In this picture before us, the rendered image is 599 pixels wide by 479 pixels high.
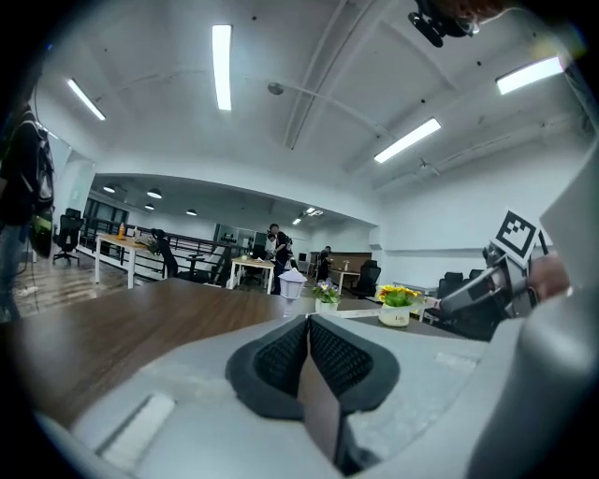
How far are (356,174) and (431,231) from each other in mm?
2112

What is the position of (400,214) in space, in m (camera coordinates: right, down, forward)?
(2.305, -0.661, 2.906)

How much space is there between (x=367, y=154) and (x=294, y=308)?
3.199 m

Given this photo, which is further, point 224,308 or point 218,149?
point 218,149

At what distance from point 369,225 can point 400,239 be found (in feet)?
2.979

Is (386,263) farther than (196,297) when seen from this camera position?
Yes

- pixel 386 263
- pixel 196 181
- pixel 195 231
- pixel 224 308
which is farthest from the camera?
pixel 195 231

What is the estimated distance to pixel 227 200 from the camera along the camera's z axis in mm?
4302

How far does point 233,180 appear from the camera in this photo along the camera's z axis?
2514mm

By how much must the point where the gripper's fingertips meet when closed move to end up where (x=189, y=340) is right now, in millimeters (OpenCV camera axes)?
(-263, 168, 118)

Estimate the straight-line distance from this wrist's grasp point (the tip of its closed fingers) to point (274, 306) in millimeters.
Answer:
535

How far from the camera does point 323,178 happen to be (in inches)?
119.17

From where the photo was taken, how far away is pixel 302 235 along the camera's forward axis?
205.57 inches

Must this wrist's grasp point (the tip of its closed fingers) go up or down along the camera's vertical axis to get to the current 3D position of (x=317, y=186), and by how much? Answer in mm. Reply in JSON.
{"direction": "up", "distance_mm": 1300}

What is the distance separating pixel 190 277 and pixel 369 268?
10.507ft

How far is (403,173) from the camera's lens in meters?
2.504

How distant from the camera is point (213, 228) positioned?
13.534 feet

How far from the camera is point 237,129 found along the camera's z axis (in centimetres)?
240.5

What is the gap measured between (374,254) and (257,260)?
2899 millimetres

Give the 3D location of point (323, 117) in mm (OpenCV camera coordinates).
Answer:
(364, -2199, 1969)

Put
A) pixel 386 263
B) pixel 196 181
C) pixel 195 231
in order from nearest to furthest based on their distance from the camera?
pixel 196 181 → pixel 386 263 → pixel 195 231

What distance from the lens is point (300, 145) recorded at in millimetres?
2745

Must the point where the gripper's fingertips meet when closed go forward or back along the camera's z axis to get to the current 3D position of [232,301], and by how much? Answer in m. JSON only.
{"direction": "forward", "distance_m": 0.419}

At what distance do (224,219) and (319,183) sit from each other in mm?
3304

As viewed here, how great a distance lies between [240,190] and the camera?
2688 mm

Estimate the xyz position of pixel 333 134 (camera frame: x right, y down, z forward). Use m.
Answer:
(0.605, -2.113, 2.305)

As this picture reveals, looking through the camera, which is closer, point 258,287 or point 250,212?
point 258,287
